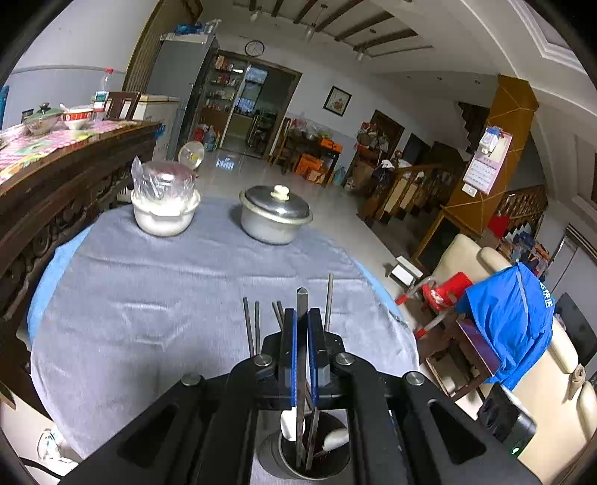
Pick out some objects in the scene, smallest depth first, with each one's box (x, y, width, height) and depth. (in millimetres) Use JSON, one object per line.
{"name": "pot with lid", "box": [131, 157, 69, 80], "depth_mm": 420}
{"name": "white pot", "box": [131, 190, 69, 47], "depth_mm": 447}
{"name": "pot with lid", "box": [239, 185, 74, 60], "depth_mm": 569}
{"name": "red chair", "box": [396, 272, 77, 68], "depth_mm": 1498}
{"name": "plastic bottle", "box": [203, 125, 13, 27], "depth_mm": 3582}

